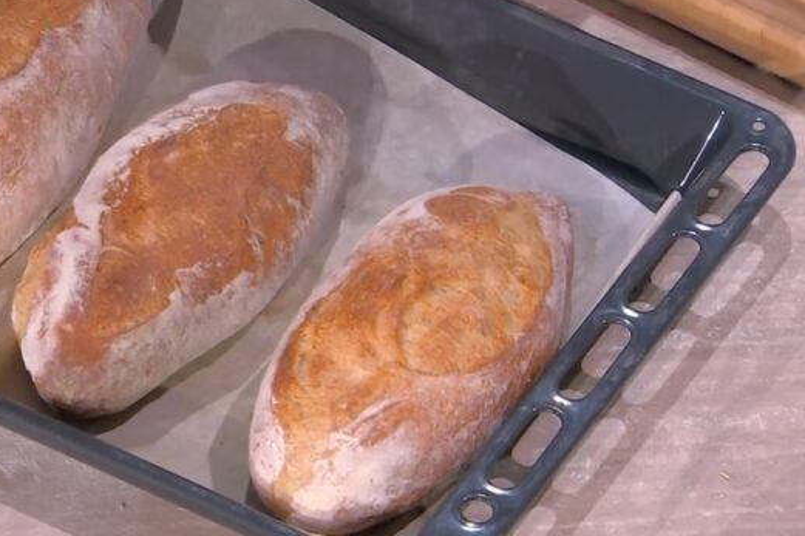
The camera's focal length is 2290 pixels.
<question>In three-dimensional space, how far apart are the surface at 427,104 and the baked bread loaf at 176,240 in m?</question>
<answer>Best guess: 0.22 m.</answer>
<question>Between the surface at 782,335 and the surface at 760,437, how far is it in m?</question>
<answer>About 0.07 m.</answer>
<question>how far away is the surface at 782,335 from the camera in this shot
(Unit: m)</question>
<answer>Estimated at 1.37 m.</answer>
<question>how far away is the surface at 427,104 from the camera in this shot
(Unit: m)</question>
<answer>Close to 1.46 m.</answer>
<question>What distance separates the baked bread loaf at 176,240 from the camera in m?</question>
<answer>Its depth is about 1.34 m.</answer>
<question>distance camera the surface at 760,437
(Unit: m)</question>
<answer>Maybe 1.33 m.</answer>
